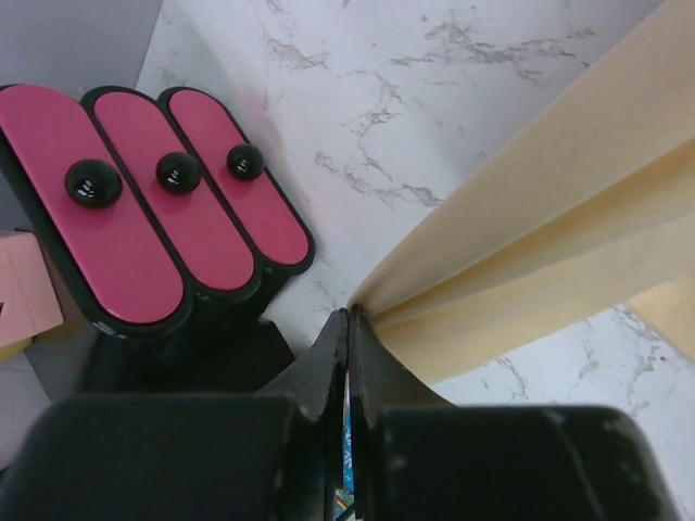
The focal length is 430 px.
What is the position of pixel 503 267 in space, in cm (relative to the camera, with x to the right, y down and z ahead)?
(5.0, 0.2, 14.2)

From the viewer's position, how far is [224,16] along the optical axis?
357 millimetres

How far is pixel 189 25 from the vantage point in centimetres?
38.7

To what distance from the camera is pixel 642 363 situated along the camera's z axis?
239mm

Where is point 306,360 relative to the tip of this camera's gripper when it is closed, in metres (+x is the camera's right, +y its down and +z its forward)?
(-0.009, 0.004, -0.053)

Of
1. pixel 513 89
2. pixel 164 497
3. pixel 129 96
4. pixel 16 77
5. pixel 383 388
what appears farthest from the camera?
pixel 16 77

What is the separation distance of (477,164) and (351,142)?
99 mm

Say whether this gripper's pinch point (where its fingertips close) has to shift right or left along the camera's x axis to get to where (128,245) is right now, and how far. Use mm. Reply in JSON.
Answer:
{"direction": "left", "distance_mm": 139}

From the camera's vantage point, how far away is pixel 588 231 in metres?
0.139

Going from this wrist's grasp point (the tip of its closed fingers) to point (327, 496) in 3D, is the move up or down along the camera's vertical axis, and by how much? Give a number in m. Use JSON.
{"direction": "down", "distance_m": 0.019}

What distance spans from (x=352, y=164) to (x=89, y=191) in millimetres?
174

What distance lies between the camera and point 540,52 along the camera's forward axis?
224mm

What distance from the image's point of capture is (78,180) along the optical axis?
24.6cm

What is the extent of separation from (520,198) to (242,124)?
1.025 feet

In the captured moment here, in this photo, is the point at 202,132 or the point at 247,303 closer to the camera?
the point at 202,132

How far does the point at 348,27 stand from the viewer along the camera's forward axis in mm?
289

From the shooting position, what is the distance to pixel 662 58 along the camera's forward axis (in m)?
0.109

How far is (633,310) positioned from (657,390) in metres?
0.049

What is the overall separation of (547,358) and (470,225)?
0.179m

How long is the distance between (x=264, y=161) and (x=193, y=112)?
6.9 cm

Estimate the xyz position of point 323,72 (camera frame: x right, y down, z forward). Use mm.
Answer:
(-23, -140, 313)

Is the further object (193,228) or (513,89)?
(193,228)

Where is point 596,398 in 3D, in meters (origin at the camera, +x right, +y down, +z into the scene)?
(0.150, 0.085, 0.261)

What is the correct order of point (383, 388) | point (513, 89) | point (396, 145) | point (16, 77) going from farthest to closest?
1. point (16, 77)
2. point (396, 145)
3. point (513, 89)
4. point (383, 388)

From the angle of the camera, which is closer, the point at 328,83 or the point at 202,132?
the point at 328,83

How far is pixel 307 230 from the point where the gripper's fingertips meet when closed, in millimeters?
225

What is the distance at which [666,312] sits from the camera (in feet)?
0.723
